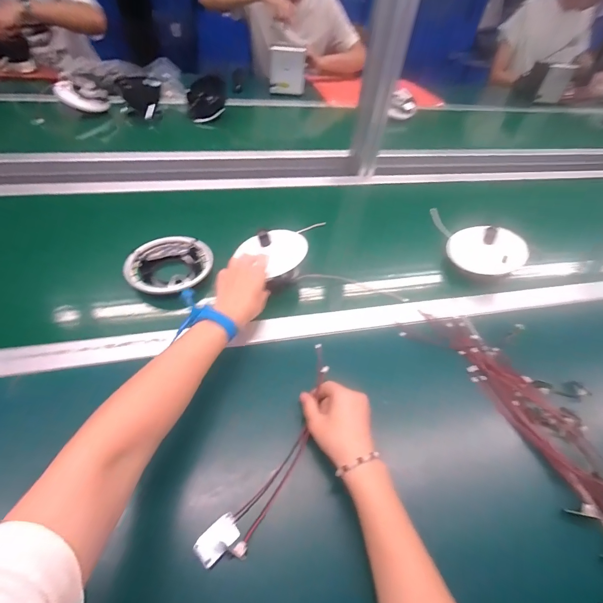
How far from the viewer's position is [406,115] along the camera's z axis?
3.541 ft

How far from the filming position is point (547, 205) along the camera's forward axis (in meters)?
1.347

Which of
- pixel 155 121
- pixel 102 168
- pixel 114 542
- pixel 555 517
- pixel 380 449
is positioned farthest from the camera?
pixel 155 121

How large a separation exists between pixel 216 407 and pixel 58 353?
237 mm

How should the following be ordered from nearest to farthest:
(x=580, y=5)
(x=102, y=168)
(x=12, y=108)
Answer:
(x=102, y=168), (x=12, y=108), (x=580, y=5)

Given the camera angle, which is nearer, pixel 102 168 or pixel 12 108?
pixel 102 168

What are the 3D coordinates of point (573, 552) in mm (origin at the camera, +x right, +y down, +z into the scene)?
(296, 273, 340)

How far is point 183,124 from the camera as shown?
1.174 meters

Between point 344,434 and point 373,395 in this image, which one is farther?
point 373,395

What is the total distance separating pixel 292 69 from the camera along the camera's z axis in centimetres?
113.6

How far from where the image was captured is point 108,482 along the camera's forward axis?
0.777ft

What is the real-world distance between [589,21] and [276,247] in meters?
2.085

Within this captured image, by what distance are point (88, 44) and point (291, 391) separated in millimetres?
1782

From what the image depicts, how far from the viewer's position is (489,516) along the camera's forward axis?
40.4 centimetres

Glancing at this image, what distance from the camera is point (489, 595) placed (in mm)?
371

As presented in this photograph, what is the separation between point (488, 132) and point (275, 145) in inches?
47.57

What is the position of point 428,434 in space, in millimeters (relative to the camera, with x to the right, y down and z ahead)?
(192, 201, 473)

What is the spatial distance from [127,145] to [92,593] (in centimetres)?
117.8

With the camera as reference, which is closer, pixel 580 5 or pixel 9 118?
pixel 9 118

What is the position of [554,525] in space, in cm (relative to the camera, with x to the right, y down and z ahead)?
(29.1, 25.7, 35.9)

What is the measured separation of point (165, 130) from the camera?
3.735ft

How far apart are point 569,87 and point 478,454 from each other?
197.4 centimetres

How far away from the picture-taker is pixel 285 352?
1.481 feet
